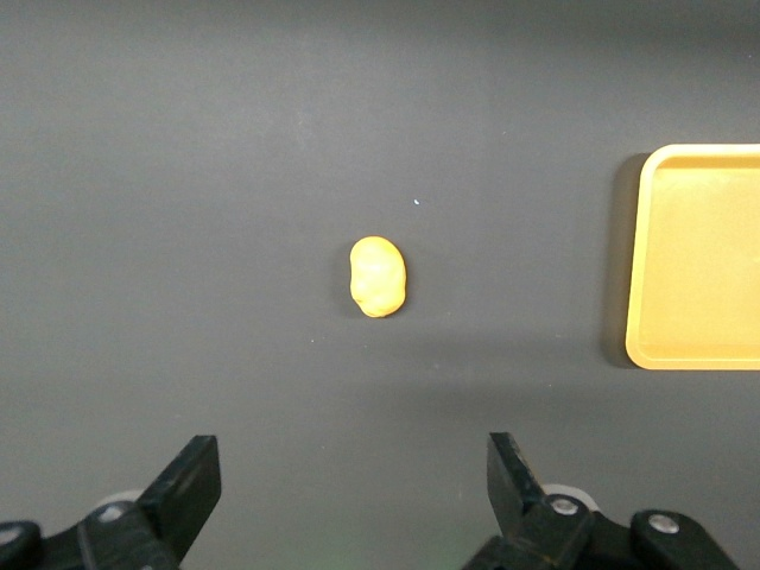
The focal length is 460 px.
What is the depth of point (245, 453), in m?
0.61
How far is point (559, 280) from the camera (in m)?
0.56
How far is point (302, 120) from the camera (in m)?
0.54
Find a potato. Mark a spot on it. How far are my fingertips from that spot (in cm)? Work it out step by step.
Where the fingertips would meet: at (354, 464), depth ≈ 16.4 cm
Potato: at (378, 277), depth ≈ 51.8 cm
Forward = object depth - fingertip depth = 51.8 - 16.4 = 35.4 cm
Right of the fingertips ≈ 0.4 cm
Down from the fingertips ≈ -7.7 cm
Total distance = √(forward² + right² + down²) = √(35.4² + 0.4² + (-7.7)²) = 36.2 cm
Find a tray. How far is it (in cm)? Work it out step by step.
Pixel: (700, 263)
Edges: (692, 145), (692, 369)
Apparent span = 369 - 145 = 224 px
Real span ≈ 26.4 cm
Depth = focal length · real span / apparent span = 460 · 26.4 / 224 = 54.2 cm
